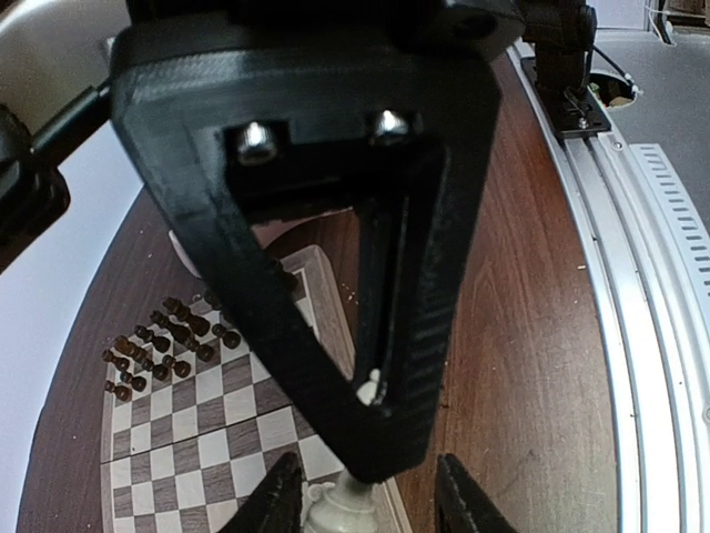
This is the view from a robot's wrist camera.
Prompt: Please report the distance between the lens and the board located at 212,445. (in mm) Just the number.
Response: 261

Prompt: The surface at 611,184 and the surface at 272,461: which is further from the camera?
Response: surface at 611,184

Prompt: The surface at 525,470: less than 320mm from camera? (yes/no)
Response: yes

Prompt: How far from the surface at 588,79 is the board located at 212,445, in mm? Just the number.
Response: 546

Prompt: Give the 3D distance separating the surface at 81,164 and the surface at 521,302. (in mm) Just the number.
Response: 746

